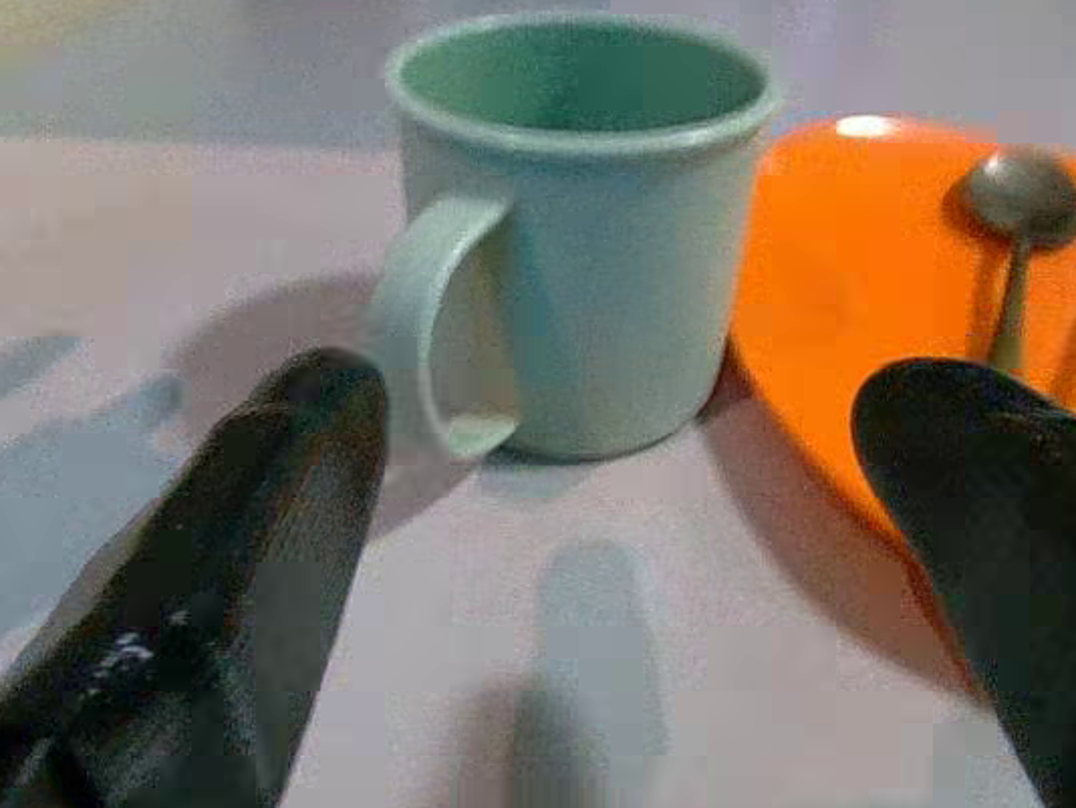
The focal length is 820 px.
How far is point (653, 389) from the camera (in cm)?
18.2
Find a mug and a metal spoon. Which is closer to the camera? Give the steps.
Mug: pixel (549, 315), depth ≈ 16.2 cm
Metal spoon: pixel (1018, 190), depth ≈ 27.2 cm
Comparison: 16.2 < 27.2
Closer: mug
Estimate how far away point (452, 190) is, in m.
0.151
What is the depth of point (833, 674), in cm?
14.9
